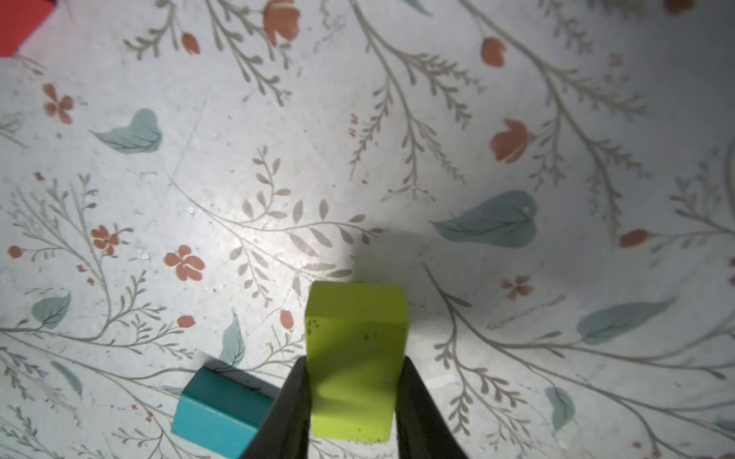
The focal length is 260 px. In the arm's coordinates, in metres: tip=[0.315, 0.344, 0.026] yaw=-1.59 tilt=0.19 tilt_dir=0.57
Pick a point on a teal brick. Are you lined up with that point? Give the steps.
Teal brick: at (223, 405)
Going straight down, the gripper lands at: (357, 371)
Error right in the image ≈ -0.061 m
Error up in the image ≈ -0.032 m
Image right, in the arm's axes = (cos(yaw), sin(yaw)) = (cos(-1.59), sin(-1.59)) = (-0.019, -1.000)
Image up, in the arm's axes = (-sin(yaw), cos(yaw)) = (1.000, -0.019)
Move = error right × image right + error up × image up = -0.061 × (-0.019, -1.000) + (-0.032) × (1.000, -0.019) = (-0.031, 0.062) m
New position = tip + move = (0.315, 0.344) + (-0.031, 0.062) = (0.284, 0.406) m
Distance to move = √((-0.031)² + 0.062²) = 0.069 m
Lined up (within 0.02 m)? 0.069 ≥ 0.02, so no
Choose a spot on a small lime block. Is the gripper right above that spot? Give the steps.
Small lime block: at (356, 326)
Going straight down, the gripper lands at: (357, 371)
Error right in the image ≈ 0.001 m
Error up in the image ≈ 0.028 m
Image right, in the arm's axes = (cos(yaw), sin(yaw)) = (cos(-1.59), sin(-1.59)) = (-0.019, -1.000)
Image up, in the arm's axes = (-sin(yaw), cos(yaw)) = (1.000, -0.019)
Move = error right × image right + error up × image up = 0.001 × (-0.019, -1.000) + 0.028 × (1.000, -0.019) = (0.028, -0.002) m
New position = tip + move = (0.315, 0.344) + (0.028, -0.002) = (0.343, 0.342) m
Distance to move = √(0.028² + (-0.002)²) = 0.028 m
Lined up (within 0.02 m)? 0.028 ≥ 0.02, so no
